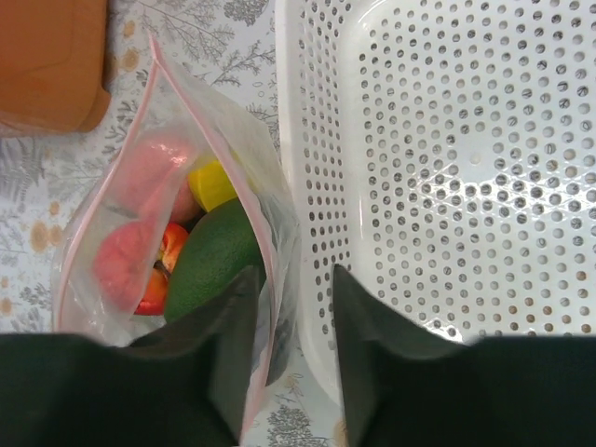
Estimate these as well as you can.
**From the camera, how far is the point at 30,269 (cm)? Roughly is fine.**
54 cm

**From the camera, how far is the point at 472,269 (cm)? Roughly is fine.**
27 cm

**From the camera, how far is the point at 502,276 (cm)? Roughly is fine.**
27 cm

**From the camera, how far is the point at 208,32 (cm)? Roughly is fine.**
39 cm

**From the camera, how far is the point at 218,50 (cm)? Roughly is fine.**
38 cm

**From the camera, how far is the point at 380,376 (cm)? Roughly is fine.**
6 cm

